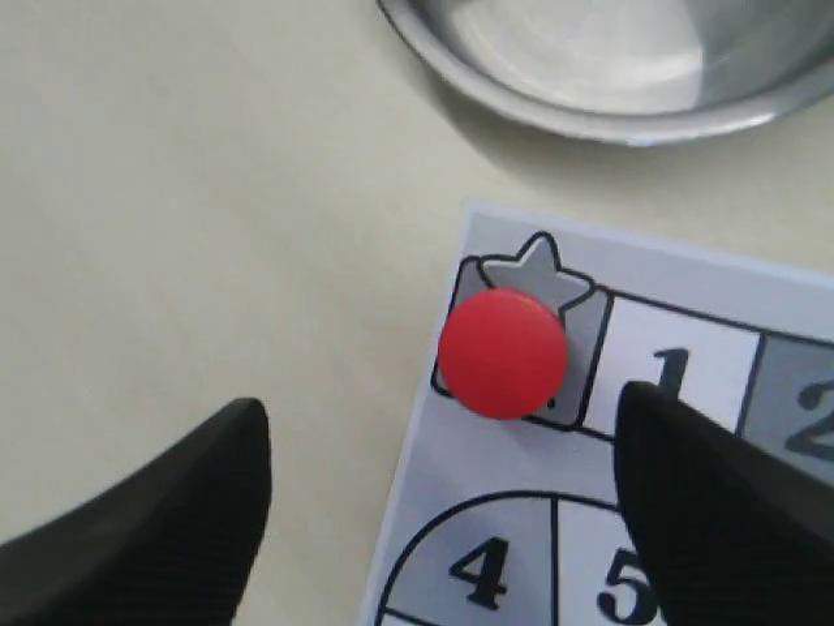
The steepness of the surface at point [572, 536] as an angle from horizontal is 1°.
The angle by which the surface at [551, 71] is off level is 3°.
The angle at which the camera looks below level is 78°.
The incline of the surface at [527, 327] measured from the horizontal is 4°.
